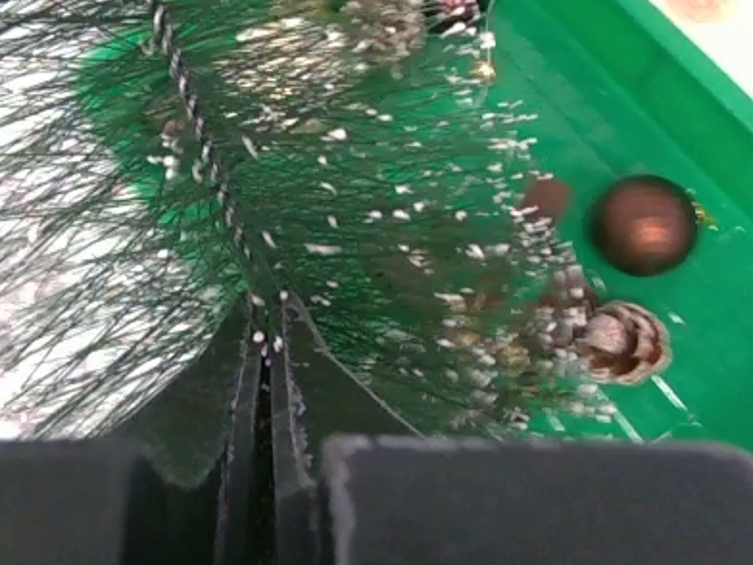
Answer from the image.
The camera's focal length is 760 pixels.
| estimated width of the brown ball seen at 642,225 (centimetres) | 5 |
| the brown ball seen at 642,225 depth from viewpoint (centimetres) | 33 |
